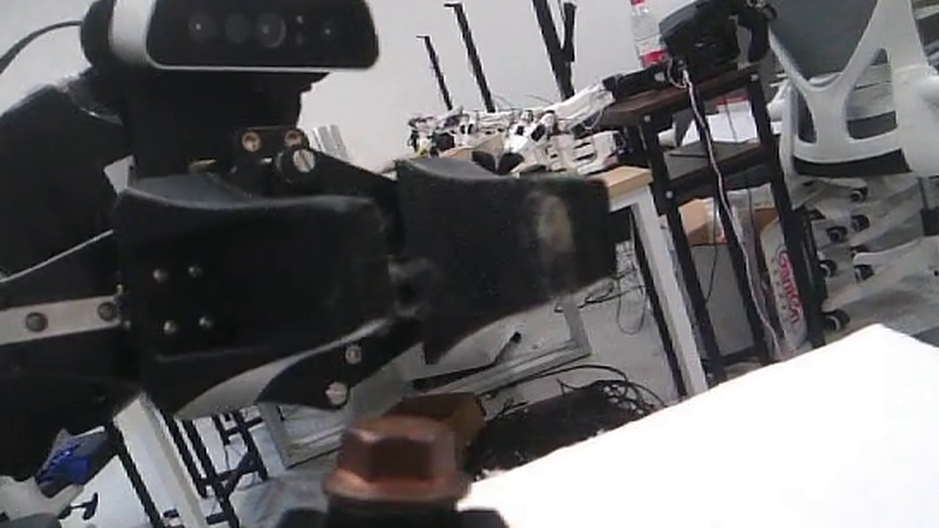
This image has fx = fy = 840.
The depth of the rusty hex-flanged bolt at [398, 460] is 4 inches.
